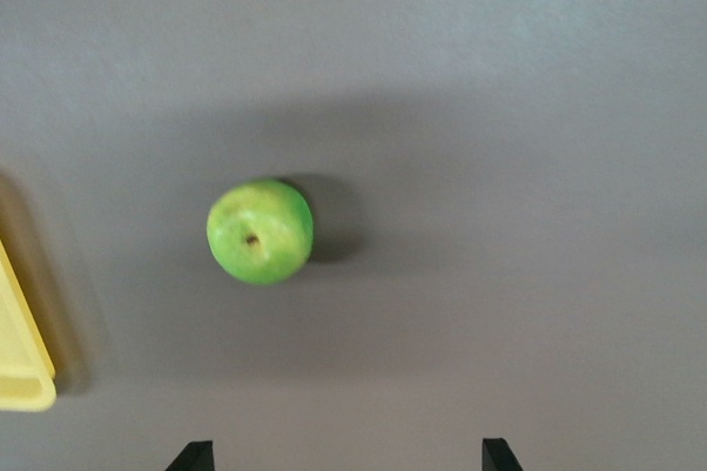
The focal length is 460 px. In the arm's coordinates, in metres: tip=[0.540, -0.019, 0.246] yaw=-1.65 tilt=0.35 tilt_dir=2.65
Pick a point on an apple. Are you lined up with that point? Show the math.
Apple: pixel (260, 230)
Where the gripper would land: (403, 230)
Offset right in the picture ≈ -0.101 m
Offset up in the picture ≈ 0.019 m
Picture right, in the arm's axes = (cos(yaw), sin(yaw)) = (cos(-1.65), sin(-1.65)) = (-0.079, -0.997)
Picture up, in the arm's axes = (-sin(yaw), cos(yaw)) = (0.997, -0.079)
Move = offset right * picture right + offset up * picture up = -0.101 * (-0.079, -0.997) + 0.019 * (0.997, -0.079) = (0.027, 0.099) m
Goal = tip + move = (0.540, -0.019) + (0.027, 0.099) = (0.567, 0.080) m
Length of the move = sqrt(0.027^2 + 0.099^2) = 0.103 m
Lined up (within 0.02 m)? 0.103 >= 0.02, so no
